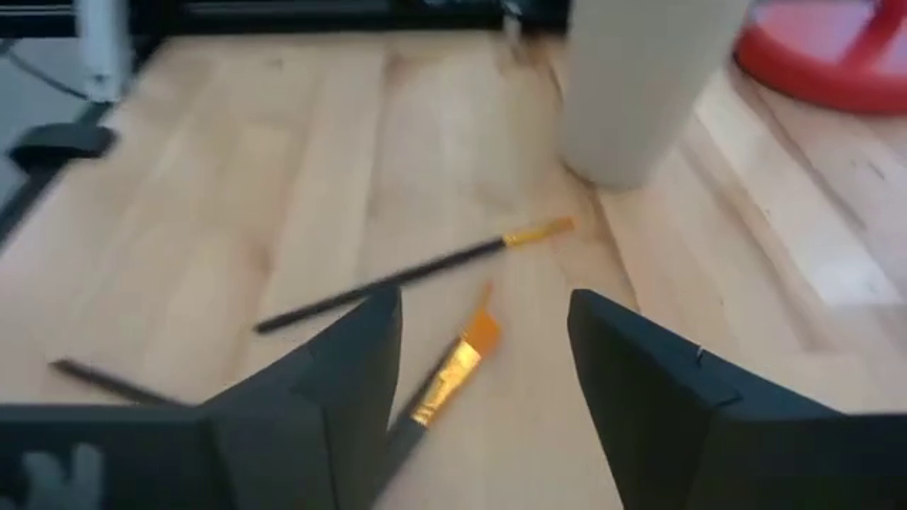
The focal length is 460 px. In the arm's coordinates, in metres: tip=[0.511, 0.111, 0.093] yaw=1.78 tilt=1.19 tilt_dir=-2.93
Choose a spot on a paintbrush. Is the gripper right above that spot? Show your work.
Paintbrush: at (474, 346)
Spot straight below the gripper: (479, 486)
Gap right in the image ~ -0.001 m
Gap up in the image ~ 0.057 m
Image right, in the arm's axes = (cos(yaw), sin(yaw)) = (cos(1.78), sin(1.78)) = (-0.208, 0.978)
Image up, in the arm's axes = (-sin(yaw), cos(yaw)) = (-0.978, -0.208)
Move = gap right * image right + gap up * image up = -0.001 * (-0.208, 0.978) + 0.057 * (-0.978, -0.208) = (-0.056, -0.013) m
Target = tip + move = (0.511, 0.111) + (-0.056, -0.013) = (0.455, 0.098) m
Distance to move = sqrt((-0.056)**2 + (-0.013)**2) = 0.057 m
Lined up (within 0.02 m)? 0.057 >= 0.02, so no
